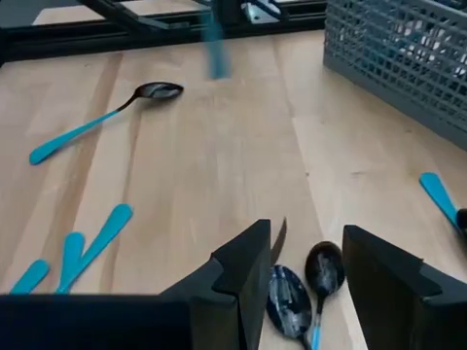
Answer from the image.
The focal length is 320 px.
gripper lateral delta to the light-blue handle at (430, 181) (inches):
5.6 to the right
TCP approach distance the light-blue handle at (430, 181) (inches):
8.1
